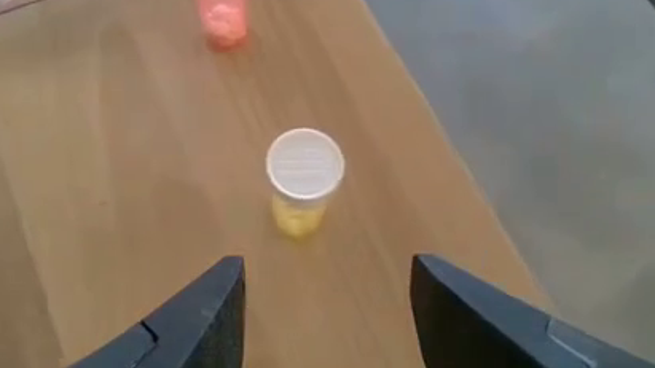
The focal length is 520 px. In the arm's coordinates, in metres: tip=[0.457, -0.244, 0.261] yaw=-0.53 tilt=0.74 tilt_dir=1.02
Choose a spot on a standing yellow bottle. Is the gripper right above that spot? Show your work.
Standing yellow bottle: at (302, 187)
Going straight down, the gripper lands at: (309, 331)
Gap right in the picture ≈ -0.005 m
Gap up in the picture ≈ 0.041 m
Picture right, in the arm's axes = (cos(yaw), sin(yaw)) = (cos(-0.53), sin(-0.53)) = (0.863, -0.506)
Picture up, in the arm's axes = (-sin(yaw), cos(yaw)) = (0.506, 0.863)
Move = gap right · picture right + gap up · picture up = -0.005 · (0.863, -0.506) + 0.041 · (0.506, 0.863) = (0.016, 0.038) m
Target = tip + move = (0.457, -0.244) + (0.016, 0.038) = (0.473, -0.206) m
Distance to move = √(0.016² + 0.038²) = 0.041 m
Lined up (within 0.02 m)? 0.041 ≥ 0.02, so no
